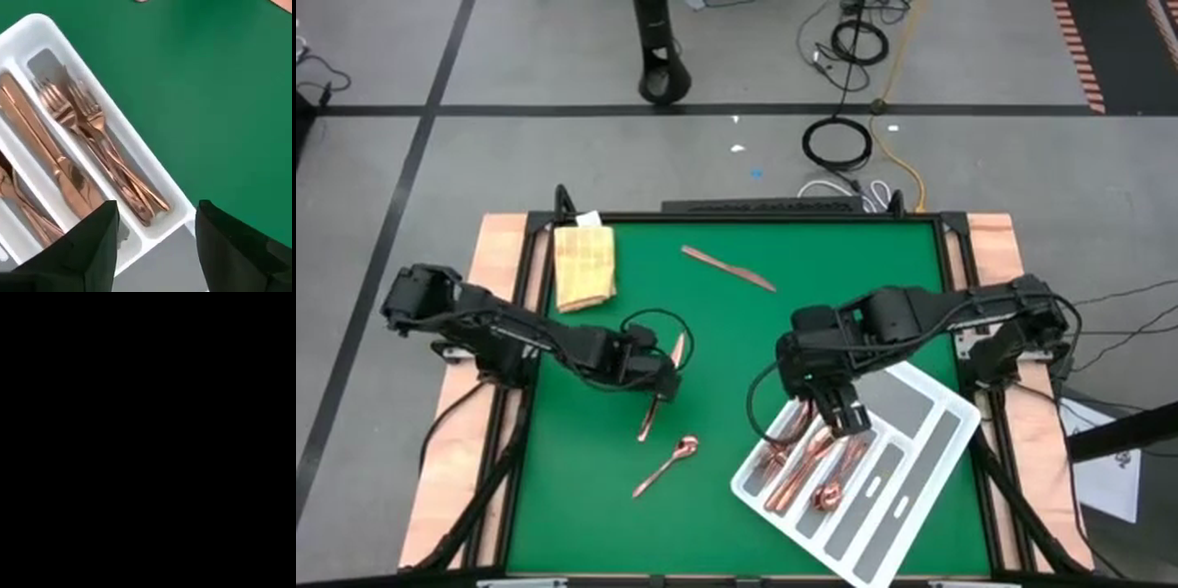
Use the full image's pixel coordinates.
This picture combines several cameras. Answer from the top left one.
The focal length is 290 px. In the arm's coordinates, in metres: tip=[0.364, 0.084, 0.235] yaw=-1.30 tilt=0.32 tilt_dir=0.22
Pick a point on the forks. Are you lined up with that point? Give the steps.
Forks: pixel (97, 134)
Going straight down, the gripper lands at: (134, 171)
Gap right in the picture ~ -0.043 m
Gap up in the picture ~ 0.041 m
Picture right, in the arm's axes = (cos(yaw), sin(yaw)) = (cos(-1.30), sin(-1.30)) = (0.267, -0.964)
Picture up, in the arm's axes = (-sin(yaw), cos(yaw)) = (0.964, 0.267)
Move = gap right * picture right + gap up * picture up = -0.043 * (0.267, -0.964) + 0.041 * (0.964, 0.267) = (0.028, 0.052) m
New position = tip + move = (0.364, 0.084) + (0.028, 0.052) = (0.392, 0.136) m
Distance to move = sqrt(0.028**2 + 0.052**2) = 0.059 m
Lined up (within 0.02 m)? 0.059 >= 0.02, so no
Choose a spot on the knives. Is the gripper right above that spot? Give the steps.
Knives: pixel (43, 134)
Going straight down, the gripper lands at: (134, 171)
Gap right in the picture ~ -0.103 m
Gap up in the picture ~ 0.041 m
Picture right, in the arm's axes = (cos(yaw), sin(yaw)) = (cos(-1.30), sin(-1.30)) = (0.267, -0.964)
Picture up, in the arm's axes = (-sin(yaw), cos(yaw)) = (0.964, 0.267)
Move = gap right * picture right + gap up * picture up = -0.103 * (0.267, -0.964) + 0.041 * (0.964, 0.267) = (0.012, 0.110) m
New position = tip + move = (0.364, 0.084) + (0.012, 0.110) = (0.376, 0.194) m
Distance to move = sqrt(0.012**2 + 0.110**2) = 0.111 m
Lined up (within 0.02 m)? 0.111 >= 0.02, so no
